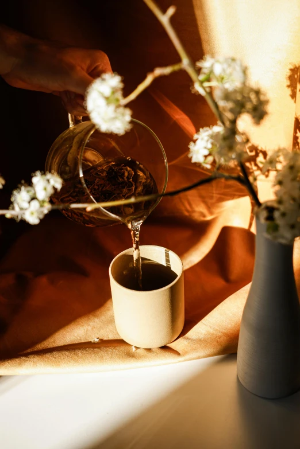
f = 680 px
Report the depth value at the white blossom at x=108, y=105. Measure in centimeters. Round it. Its depth is about 53 cm.
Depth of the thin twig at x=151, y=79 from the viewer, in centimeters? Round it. Roughly 53 cm.
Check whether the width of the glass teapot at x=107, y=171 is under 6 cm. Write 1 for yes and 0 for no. 0
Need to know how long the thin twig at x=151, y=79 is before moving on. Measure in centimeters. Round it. That's around 5 cm.
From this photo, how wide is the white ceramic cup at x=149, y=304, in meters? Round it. Roughly 0.08 m.
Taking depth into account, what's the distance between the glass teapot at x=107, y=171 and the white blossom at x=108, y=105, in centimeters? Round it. Roughly 25 cm.
